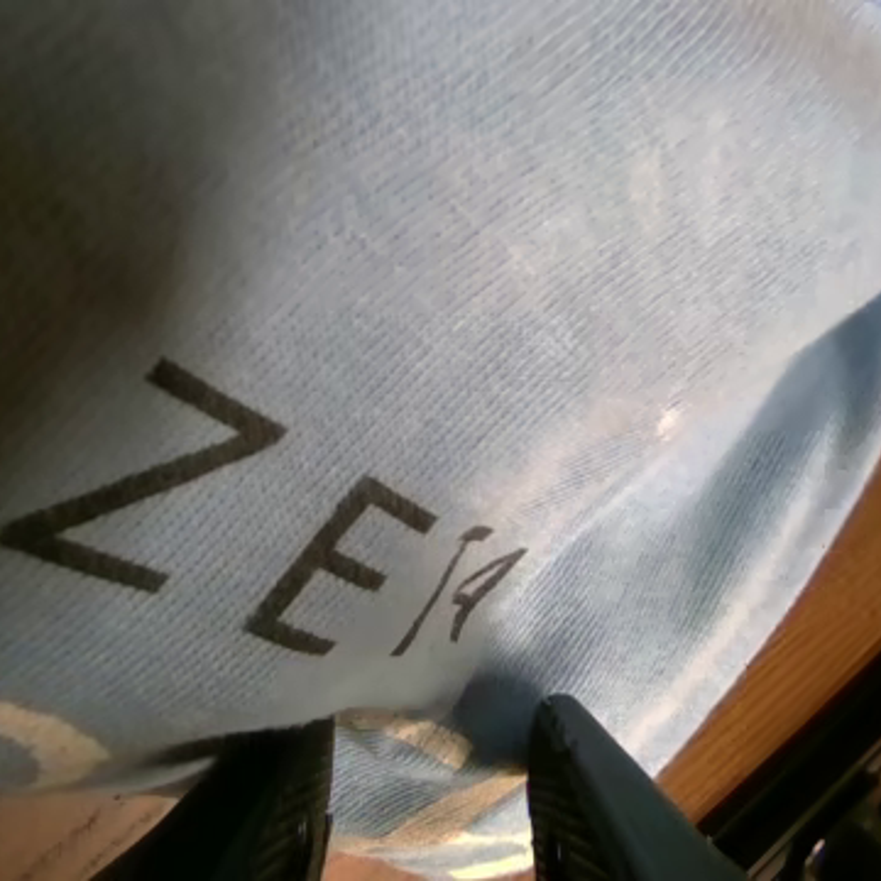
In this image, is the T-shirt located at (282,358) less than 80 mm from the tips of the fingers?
yes
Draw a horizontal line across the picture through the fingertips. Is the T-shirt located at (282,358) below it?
no
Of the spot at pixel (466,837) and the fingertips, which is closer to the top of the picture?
the fingertips
